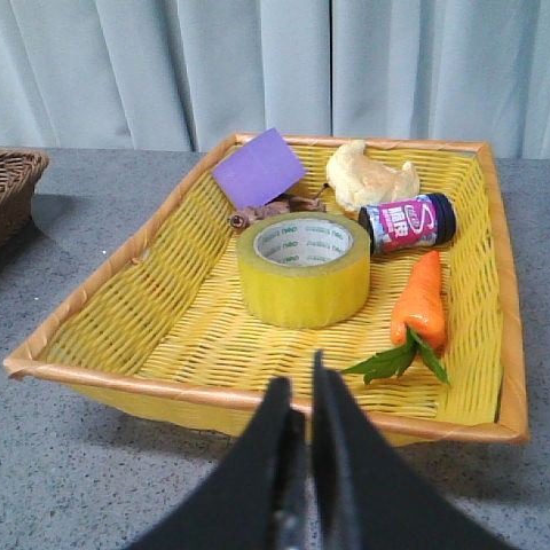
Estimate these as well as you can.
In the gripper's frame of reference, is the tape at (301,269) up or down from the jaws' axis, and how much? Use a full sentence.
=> The up/down move of the end effector in its own frame that lines it up with the tape at (301,269) is 3.3 in down.
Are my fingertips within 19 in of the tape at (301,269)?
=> yes
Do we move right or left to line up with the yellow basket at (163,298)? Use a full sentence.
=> With the gripper as reference, the yellow basket at (163,298) sits to the left.
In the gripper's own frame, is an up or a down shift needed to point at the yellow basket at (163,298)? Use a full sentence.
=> In the gripper's frame, the vertical direction toward the yellow basket at (163,298) is down.
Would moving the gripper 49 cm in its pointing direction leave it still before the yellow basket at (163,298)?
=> no
